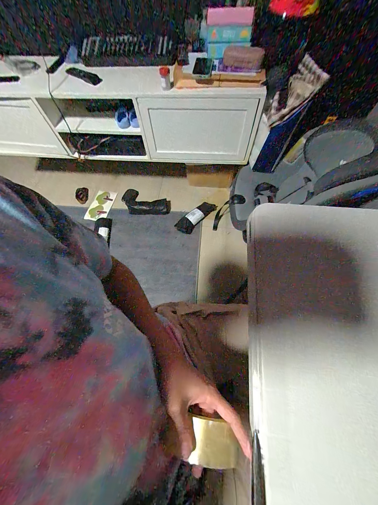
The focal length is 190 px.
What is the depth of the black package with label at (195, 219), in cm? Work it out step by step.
Edge pixels: (179, 231), (209, 203)
Real size ≈ 27.7 cm
Apparent size = sqrt((209 - 179)^2 + (231 - 203)^2) = 41 px
Depth = focal length * real size / apparent size = 190 * 27.7 / 41 = 128.4 cm
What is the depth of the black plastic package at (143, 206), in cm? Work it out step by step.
Edge pixels: (121, 199), (169, 212)
Real size ≈ 34.5 cm
Apparent size = sqrt((169 - 121)^2 + (212 - 199)^2) = 50 px
Depth = focal length * real size / apparent size = 190 * 34.5 / 50 = 131.1 cm
